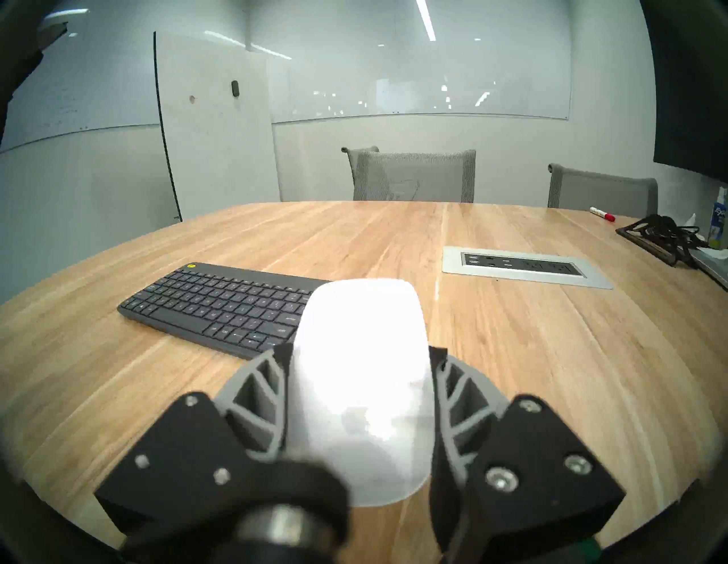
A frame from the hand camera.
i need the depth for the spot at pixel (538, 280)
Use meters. 0.371 meters
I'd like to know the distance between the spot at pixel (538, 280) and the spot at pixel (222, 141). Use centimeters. 241.1 centimeters
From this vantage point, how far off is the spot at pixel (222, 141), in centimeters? 206.1 centimeters
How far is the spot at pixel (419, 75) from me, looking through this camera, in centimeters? 215.1 centimeters
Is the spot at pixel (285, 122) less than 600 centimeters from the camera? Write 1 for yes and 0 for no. 1
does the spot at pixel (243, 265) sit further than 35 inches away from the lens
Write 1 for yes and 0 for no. 0
